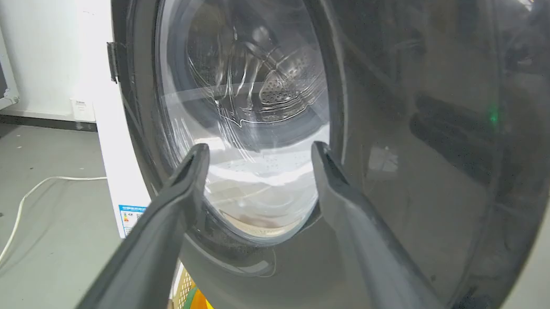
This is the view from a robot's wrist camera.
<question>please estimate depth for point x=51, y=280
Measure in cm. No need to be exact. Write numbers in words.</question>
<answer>Fifty-five centimetres.</answer>
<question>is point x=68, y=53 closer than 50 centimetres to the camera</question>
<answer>No.</answer>
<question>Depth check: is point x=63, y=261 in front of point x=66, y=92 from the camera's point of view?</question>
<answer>Yes.</answer>
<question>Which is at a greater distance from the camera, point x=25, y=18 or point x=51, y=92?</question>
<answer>Point x=51, y=92.</answer>
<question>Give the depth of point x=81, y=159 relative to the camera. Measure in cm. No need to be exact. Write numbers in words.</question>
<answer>Ninety centimetres.</answer>
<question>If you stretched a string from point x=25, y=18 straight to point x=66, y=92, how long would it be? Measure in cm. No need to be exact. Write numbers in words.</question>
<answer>Twenty-nine centimetres.</answer>
